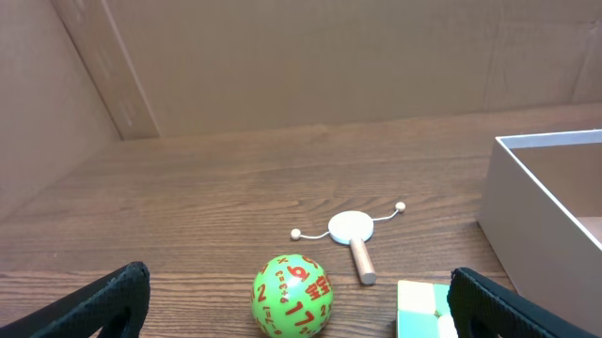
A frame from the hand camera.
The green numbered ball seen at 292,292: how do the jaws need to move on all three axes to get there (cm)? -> left by 0.6, down by 10.2 and forward by 8.6
